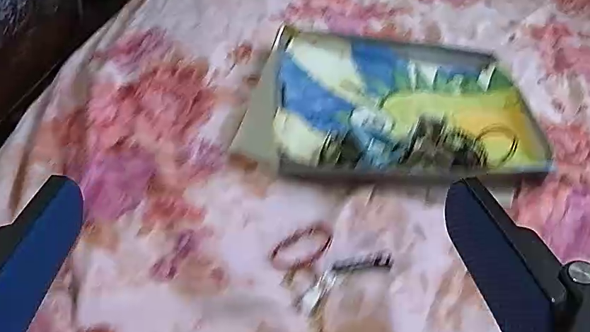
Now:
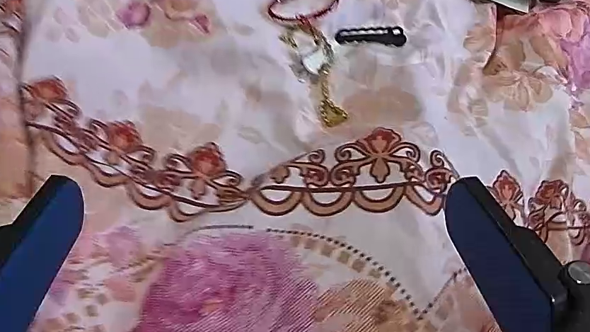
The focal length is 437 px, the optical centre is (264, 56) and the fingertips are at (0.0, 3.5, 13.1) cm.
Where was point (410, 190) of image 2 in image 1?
out of view
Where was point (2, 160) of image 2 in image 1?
out of view
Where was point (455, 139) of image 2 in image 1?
out of view
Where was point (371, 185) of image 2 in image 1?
out of view
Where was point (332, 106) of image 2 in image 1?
out of view
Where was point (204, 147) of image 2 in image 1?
out of view
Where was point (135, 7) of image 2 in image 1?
[162, 264]
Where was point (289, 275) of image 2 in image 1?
out of view
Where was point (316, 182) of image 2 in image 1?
out of view
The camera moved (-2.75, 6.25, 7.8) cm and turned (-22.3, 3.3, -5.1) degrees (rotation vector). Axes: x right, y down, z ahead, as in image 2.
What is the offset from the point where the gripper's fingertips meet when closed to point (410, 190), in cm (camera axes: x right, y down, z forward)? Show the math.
Same point in image 1: out of view, so can't triangulate
Estimated depth ≈ 18.9 cm
Right of the camera ≈ 6.8 cm
Down from the camera ≈ 6.2 cm
Offset = (right, down, depth) - fingertips = (6.8, 6.2, 18.9) - (0.0, 3.5, 13.1) = (6.8, 2.7, 5.8) cm
Would closing now pinch that exact spot? no
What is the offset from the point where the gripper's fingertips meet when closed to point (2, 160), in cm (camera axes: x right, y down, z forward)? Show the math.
Same point in image 1: out of view, so can't triangulate
Estimated depth ≈ 17.3 cm
Right of the camera ≈ -12.3 cm
Down from the camera ≈ 4.8 cm
Offset = (right, down, depth) - fingertips = (-12.3, 4.8, 17.3) - (0.0, 3.5, 13.1) = (-12.3, 1.3, 4.2) cm
Would closing now pinch that exact spot? no
